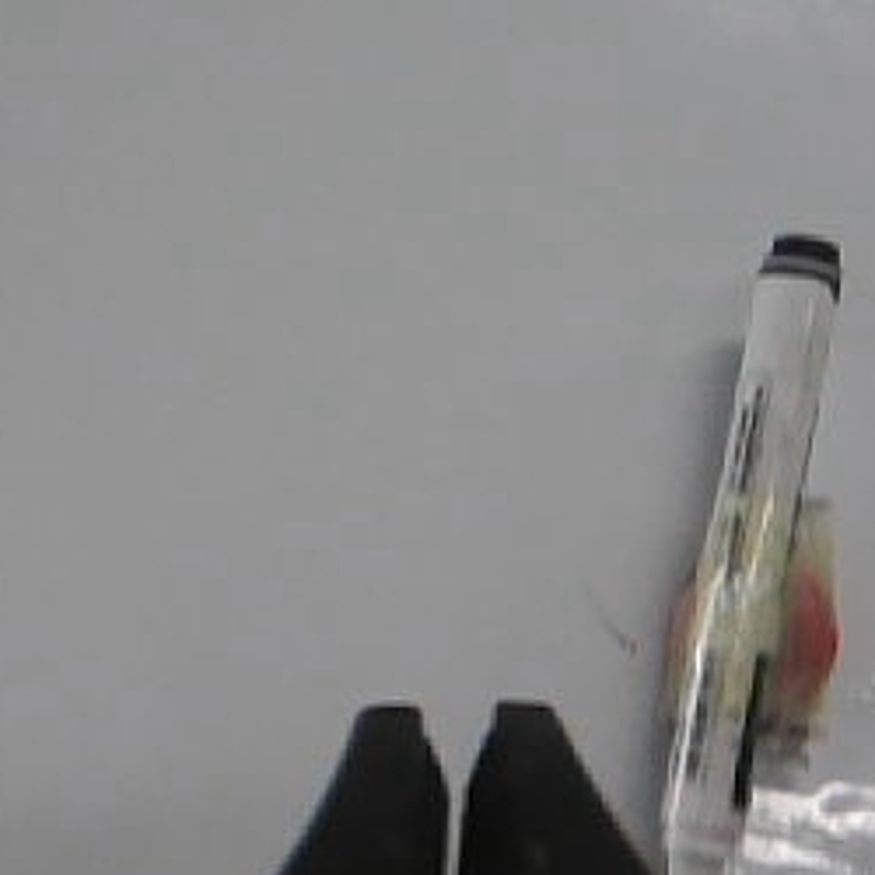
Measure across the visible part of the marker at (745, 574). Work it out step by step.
Real span: about 1.7 cm
Edge pixels: (697, 564), (786, 583)
Apparent span = sqrt((786 - 697)^2 + (583 - 564)^2) = 91 px
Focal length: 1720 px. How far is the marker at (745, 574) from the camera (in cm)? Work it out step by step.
Distance = focal length * real span / apparent span = 1720 * 1.7 / 91 = 32.1 cm
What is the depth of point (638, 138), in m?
0.361
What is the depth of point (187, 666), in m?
0.335
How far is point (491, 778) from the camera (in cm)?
10.2
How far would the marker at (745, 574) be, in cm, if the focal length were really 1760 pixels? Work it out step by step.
Distance = focal length * real span / apparent span = 1760 * 1.7 / 91 = 32.9 cm
